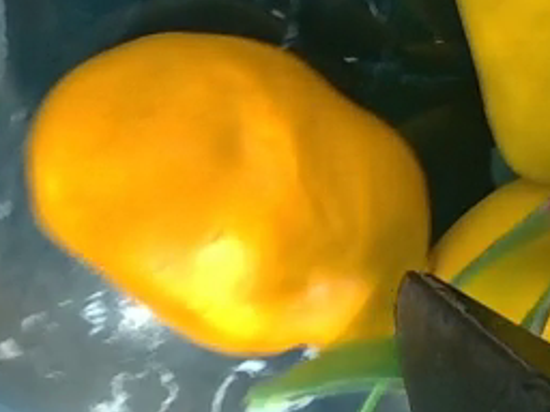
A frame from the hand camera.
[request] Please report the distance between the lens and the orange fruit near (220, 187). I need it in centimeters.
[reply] around 16 cm
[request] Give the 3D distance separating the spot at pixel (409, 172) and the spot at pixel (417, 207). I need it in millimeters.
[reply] around 7 mm
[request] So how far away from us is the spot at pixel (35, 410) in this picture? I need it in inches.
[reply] around 10 in
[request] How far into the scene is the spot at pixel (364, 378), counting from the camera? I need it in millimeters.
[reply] around 151 mm
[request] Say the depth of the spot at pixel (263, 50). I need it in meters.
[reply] around 0.17 m
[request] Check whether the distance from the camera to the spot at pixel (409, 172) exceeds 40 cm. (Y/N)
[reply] N
